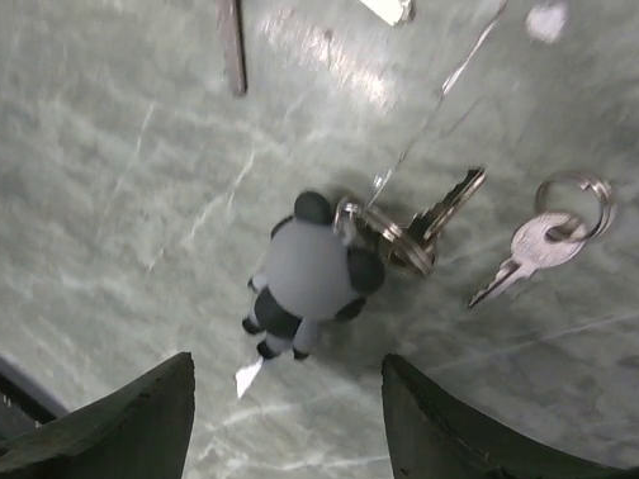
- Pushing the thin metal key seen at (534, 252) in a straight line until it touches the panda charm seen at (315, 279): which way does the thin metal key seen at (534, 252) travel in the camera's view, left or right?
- Left.
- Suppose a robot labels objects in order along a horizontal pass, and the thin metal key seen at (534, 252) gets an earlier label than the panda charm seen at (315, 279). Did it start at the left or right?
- Right.
